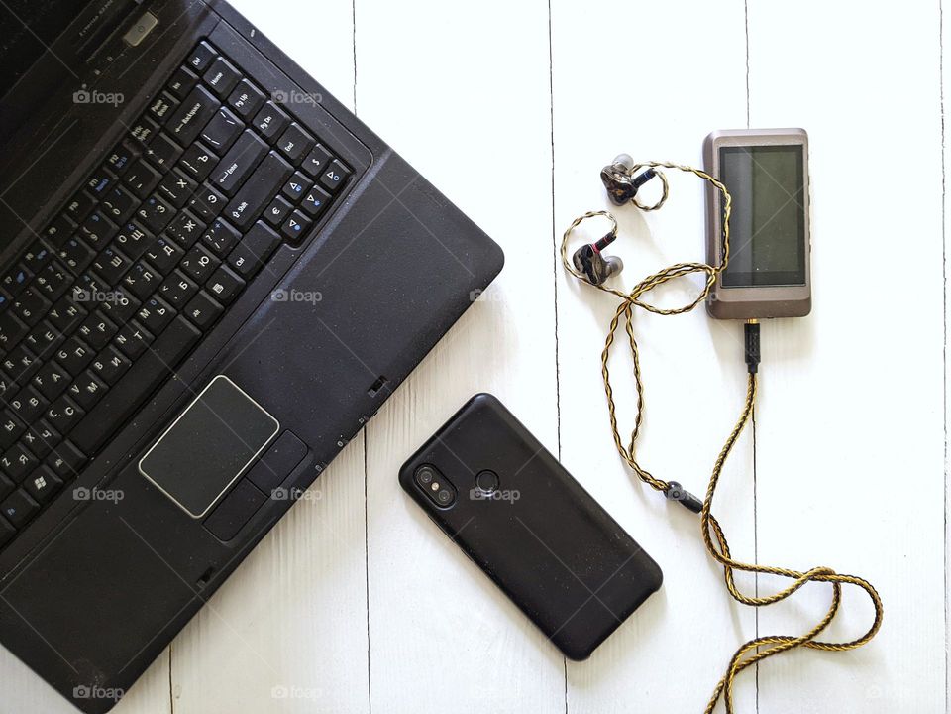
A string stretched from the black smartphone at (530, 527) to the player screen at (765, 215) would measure 235 millimeters.
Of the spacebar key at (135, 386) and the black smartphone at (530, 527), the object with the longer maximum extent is the black smartphone.
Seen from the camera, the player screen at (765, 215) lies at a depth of 762 millimeters.
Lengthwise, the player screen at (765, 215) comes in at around 84 millimeters.
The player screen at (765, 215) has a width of 45 millimeters.
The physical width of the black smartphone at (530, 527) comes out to 76 millimeters.
